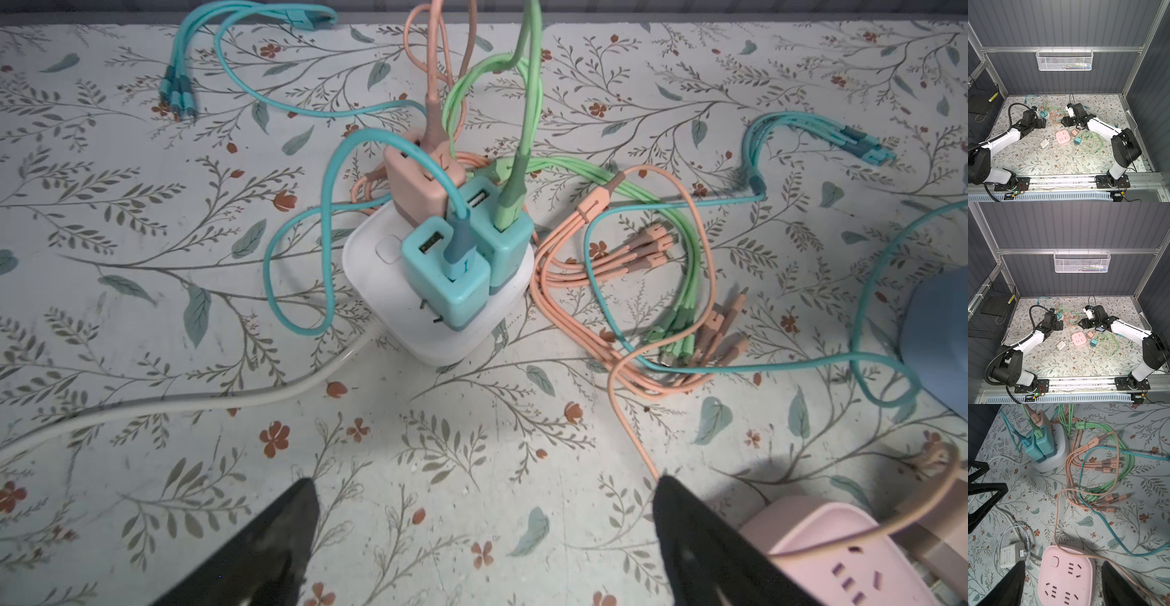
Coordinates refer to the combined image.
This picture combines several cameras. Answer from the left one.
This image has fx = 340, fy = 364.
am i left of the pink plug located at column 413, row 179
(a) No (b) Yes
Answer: a
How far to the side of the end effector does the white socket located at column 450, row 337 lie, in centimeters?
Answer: left by 1.7 centimeters
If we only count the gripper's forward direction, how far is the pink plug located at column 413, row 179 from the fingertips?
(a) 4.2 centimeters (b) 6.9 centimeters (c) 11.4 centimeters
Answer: c
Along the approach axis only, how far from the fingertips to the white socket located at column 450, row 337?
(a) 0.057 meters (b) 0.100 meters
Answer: b
